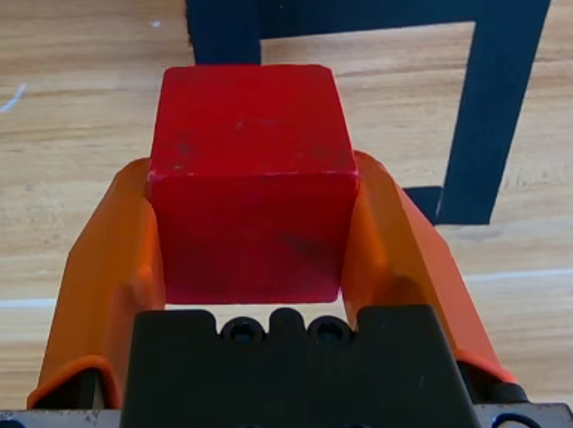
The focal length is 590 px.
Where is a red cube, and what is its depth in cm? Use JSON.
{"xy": [252, 179], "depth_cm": 11.1}
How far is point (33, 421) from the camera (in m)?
0.075
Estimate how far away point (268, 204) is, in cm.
11.4
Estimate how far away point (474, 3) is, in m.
0.165
